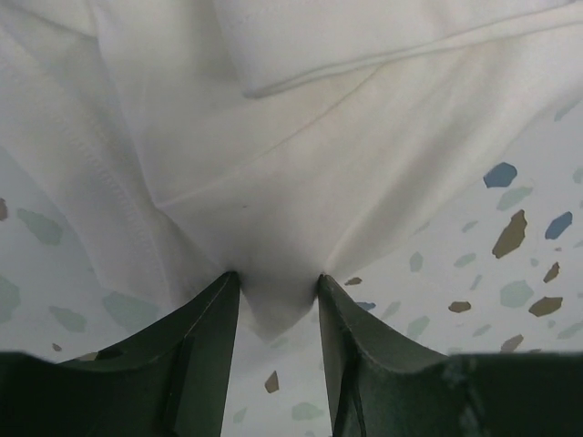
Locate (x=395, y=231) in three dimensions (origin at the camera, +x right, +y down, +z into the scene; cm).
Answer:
(4.2, 0.4, 15.2)

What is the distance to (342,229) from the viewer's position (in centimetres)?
14.8

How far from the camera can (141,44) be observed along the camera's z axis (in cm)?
10.2

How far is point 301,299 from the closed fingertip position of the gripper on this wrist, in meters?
0.020

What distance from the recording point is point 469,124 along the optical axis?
0.133m

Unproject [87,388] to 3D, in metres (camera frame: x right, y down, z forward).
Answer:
(-0.026, 0.021, 0.044)

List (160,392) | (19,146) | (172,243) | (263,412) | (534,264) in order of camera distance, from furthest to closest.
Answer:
(263,412) > (534,264) > (172,243) > (19,146) > (160,392)

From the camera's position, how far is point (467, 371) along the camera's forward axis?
0.033 meters

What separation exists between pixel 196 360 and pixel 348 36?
101 mm

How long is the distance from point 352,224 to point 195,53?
0.085 m

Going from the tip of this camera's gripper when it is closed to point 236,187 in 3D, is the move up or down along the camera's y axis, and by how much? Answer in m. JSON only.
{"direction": "up", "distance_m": 0.037}

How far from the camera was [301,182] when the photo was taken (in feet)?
0.437

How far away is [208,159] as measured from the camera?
0.404 feet

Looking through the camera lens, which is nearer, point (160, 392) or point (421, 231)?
point (160, 392)

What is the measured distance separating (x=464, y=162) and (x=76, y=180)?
0.143 m

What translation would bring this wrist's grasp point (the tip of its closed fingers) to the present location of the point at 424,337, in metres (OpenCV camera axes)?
(0.079, 0.040, 0.048)

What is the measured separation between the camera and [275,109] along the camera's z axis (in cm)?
11.9

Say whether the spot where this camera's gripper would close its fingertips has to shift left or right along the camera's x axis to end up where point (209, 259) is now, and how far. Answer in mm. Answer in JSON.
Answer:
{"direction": "left", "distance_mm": 28}

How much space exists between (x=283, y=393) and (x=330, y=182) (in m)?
0.131

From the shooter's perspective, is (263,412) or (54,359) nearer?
(54,359)

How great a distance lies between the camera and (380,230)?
0.496 ft

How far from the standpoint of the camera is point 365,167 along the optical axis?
13.6 cm

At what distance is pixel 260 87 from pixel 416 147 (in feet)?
0.211

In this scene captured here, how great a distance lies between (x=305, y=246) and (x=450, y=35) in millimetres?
91

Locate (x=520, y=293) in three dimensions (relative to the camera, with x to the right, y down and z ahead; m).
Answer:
(0.122, 0.040, 0.192)

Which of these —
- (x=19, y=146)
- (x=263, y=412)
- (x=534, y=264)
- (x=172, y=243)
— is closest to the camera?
(x=19, y=146)

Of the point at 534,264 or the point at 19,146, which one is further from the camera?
the point at 534,264
